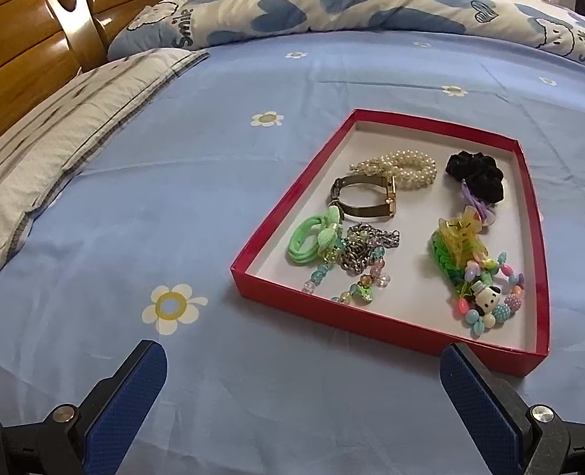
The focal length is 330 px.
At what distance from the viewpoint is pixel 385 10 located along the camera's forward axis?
71.3cm

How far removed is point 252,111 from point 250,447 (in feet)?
1.411

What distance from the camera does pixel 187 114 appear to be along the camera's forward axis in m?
0.488

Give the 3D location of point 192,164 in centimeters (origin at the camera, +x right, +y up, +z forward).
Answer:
(-12.0, 8.8, 37.4)

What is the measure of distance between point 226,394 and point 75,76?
3.369 ft

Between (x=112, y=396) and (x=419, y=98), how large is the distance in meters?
0.516

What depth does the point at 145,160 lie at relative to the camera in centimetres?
39.9

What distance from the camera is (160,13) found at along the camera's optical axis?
0.757 metres

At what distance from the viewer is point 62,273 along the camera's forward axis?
26.6 cm

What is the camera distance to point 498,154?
1.079 feet

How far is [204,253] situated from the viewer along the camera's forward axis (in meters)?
0.264

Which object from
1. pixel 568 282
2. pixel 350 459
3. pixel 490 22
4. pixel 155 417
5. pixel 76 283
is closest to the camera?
pixel 350 459

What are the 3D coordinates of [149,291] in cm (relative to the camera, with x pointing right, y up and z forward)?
(-11.3, -4.2, 23.9)

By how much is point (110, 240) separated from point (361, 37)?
758 millimetres

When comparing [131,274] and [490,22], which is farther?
[490,22]

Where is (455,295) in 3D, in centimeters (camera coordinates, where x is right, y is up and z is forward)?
(11.5, -4.0, 20.9)

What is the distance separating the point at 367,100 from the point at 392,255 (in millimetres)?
302

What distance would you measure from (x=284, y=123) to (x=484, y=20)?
0.756 metres

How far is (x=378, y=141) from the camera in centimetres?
36.9

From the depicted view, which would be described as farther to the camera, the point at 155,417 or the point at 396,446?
the point at 155,417

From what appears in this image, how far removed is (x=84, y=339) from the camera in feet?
0.690

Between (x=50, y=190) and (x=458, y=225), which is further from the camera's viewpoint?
(x=50, y=190)

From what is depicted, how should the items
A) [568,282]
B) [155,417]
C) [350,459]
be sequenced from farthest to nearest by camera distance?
[568,282] → [155,417] → [350,459]
